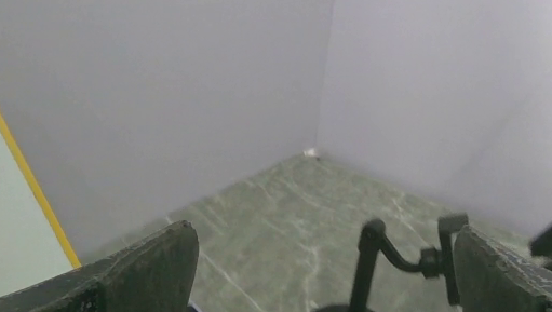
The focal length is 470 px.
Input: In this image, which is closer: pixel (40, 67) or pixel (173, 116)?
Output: pixel (40, 67)
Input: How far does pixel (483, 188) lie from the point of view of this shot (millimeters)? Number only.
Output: 752
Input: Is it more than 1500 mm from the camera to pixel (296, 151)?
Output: Nope.
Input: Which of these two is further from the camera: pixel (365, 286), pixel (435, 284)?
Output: pixel (435, 284)
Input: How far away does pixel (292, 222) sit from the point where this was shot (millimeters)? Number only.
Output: 671
